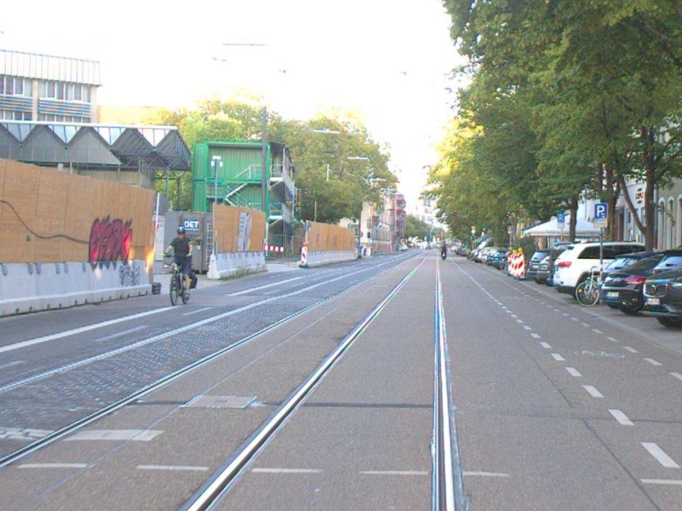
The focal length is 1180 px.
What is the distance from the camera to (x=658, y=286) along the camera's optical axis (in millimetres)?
22077

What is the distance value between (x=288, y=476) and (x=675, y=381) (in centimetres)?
759

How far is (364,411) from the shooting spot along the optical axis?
36.0ft

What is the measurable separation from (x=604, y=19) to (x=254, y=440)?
44.7ft

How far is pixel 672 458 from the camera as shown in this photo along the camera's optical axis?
8734 millimetres

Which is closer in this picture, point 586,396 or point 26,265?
point 586,396

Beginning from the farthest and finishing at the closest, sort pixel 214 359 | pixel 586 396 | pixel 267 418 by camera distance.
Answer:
pixel 214 359
pixel 586 396
pixel 267 418

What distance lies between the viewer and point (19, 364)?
1510 centimetres

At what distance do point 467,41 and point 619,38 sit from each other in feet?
9.97

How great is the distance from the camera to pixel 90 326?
2158 centimetres

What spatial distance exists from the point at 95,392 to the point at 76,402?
1.91ft

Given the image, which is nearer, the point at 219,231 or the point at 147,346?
the point at 147,346

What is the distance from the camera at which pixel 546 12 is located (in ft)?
68.0

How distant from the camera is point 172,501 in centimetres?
722

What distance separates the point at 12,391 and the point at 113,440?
333cm

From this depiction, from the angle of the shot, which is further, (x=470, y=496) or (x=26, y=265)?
(x=26, y=265)

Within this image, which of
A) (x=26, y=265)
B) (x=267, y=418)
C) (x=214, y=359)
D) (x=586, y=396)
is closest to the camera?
(x=267, y=418)

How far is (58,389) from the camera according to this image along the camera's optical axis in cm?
1244

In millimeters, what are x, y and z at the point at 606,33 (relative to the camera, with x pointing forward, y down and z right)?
(22120, -4066, 5061)

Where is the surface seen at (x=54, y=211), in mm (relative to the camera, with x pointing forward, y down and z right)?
(27610, -957, -6424)

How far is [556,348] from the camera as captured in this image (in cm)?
1821

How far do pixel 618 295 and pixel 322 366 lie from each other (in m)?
14.0

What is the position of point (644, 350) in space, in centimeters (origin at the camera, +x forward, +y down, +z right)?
(1854, 146, 486)
